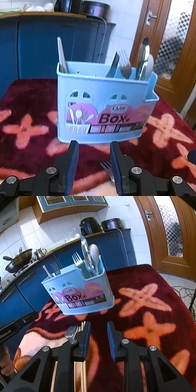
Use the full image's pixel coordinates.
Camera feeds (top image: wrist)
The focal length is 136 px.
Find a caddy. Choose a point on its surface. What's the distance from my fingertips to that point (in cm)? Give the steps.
Where the fingertips would meet: at (95, 144), depth ≈ 13.1 cm
Caddy: at (104, 110), depth ≈ 21.9 cm
Ahead = object depth - fingertip depth = 21.9 - 13.1 = 8.8 cm
Right of the fingertips ≈ 1.5 cm
Down from the fingertips ≈ -3.3 cm
Straight-line distance = √(ahead² + right² + down²) = √(8.8² + 1.5² + (-3.3)²) = 9.5 cm
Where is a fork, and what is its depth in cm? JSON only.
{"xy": [106, 166], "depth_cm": 21.8}
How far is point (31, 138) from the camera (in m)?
0.246
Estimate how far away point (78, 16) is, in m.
0.743
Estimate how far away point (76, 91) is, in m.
0.195
